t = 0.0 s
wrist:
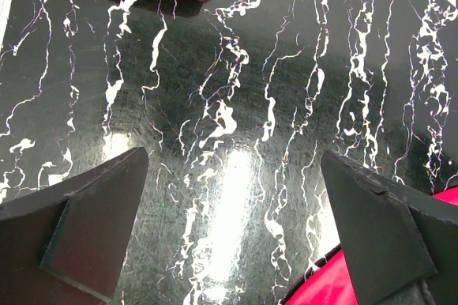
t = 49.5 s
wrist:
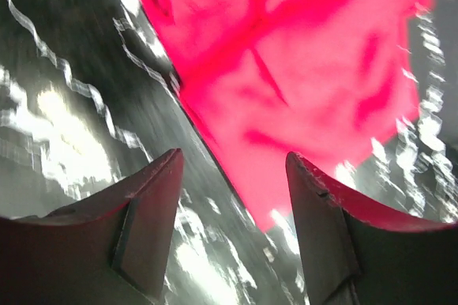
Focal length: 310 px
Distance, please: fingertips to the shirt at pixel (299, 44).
Approximately 10.8 centimetres.
